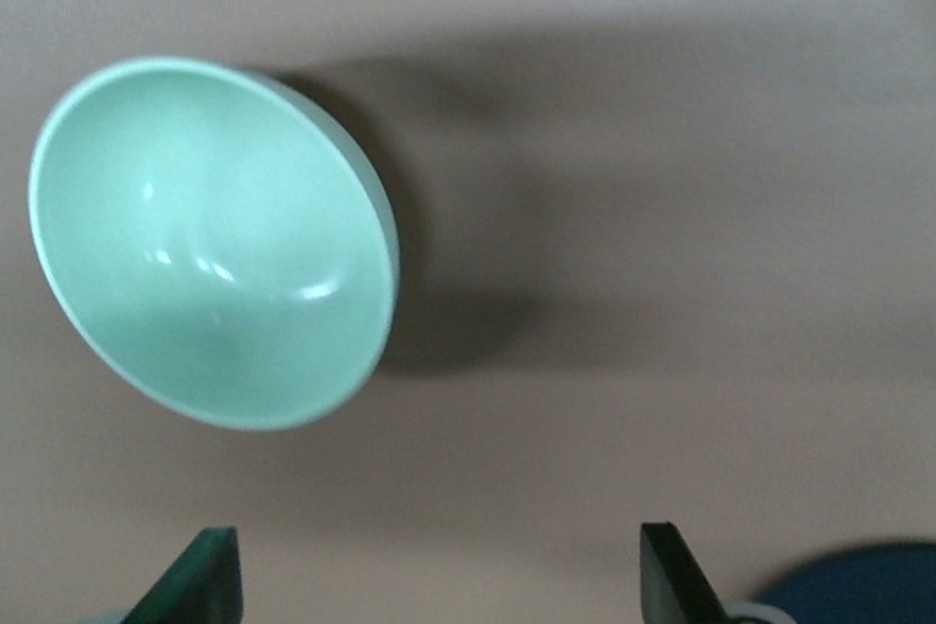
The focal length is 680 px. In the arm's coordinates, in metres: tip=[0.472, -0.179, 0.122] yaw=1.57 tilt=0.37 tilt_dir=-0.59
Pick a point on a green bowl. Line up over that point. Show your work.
Green bowl: pixel (214, 233)
Going straight down, the gripper lands at: (525, 301)
Gap right in the image: about -0.134 m
Gap up in the image: about 0.023 m
Image right, in the arm's axes = (cos(yaw), sin(yaw)) = (cos(1.57), sin(1.57)) = (0.001, 1.000)
Image up, in the arm's axes = (-sin(yaw), cos(yaw)) = (-1.000, 0.001)
Move = gap right * image right + gap up * image up = -0.134 * (0.001, 1.000) + 0.023 * (-1.000, 0.001) = (-0.023, -0.134) m
New position = tip + move = (0.472, -0.179) + (-0.023, -0.134) = (0.449, -0.313) m
Distance to move = sqrt((-0.023)^2 + (-0.134)^2) = 0.136 m
Lined up before moving (within 0.02 m)? 0.136 >= 0.02, so no
